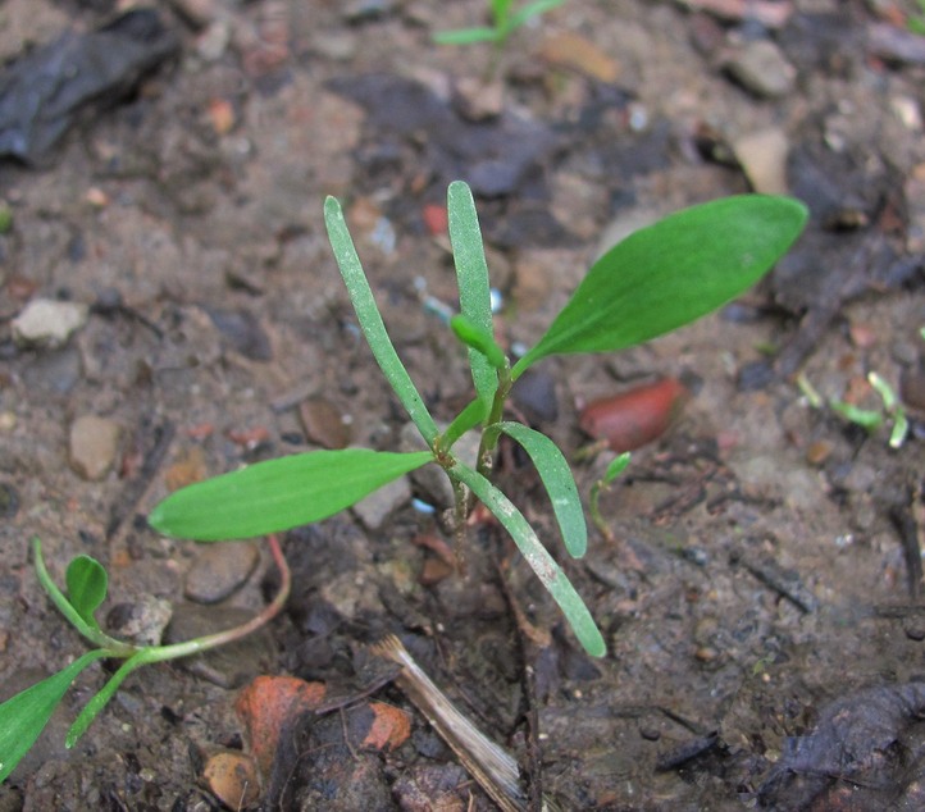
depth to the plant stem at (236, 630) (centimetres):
15.5
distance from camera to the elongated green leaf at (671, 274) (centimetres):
12.9
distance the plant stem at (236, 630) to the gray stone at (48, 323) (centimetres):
4.9
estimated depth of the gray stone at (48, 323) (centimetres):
17.6
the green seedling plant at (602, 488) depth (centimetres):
16.5
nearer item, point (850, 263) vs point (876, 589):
point (876, 589)
